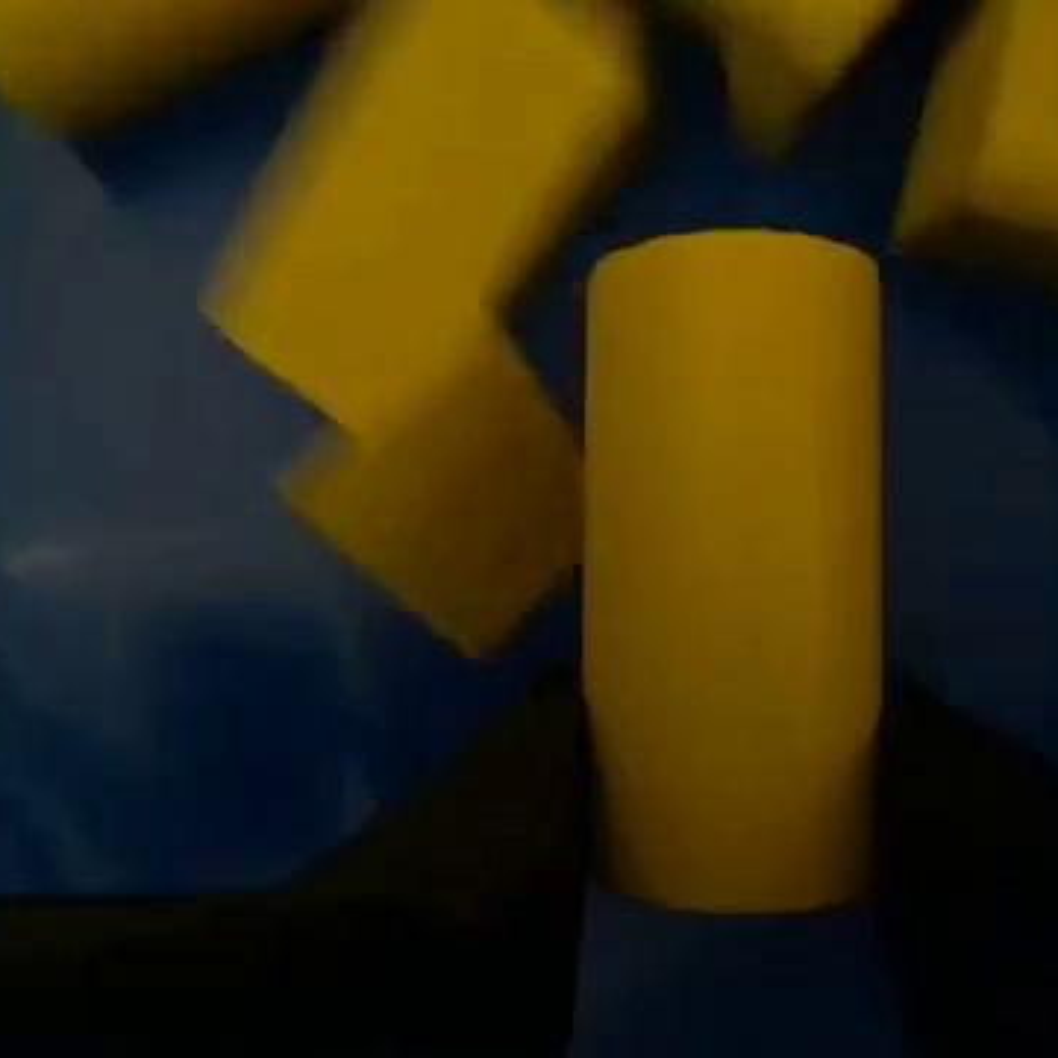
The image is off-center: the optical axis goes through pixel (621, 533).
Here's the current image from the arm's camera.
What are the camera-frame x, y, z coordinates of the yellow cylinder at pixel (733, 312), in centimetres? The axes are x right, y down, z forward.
(0.9, -1.9, 8.2)
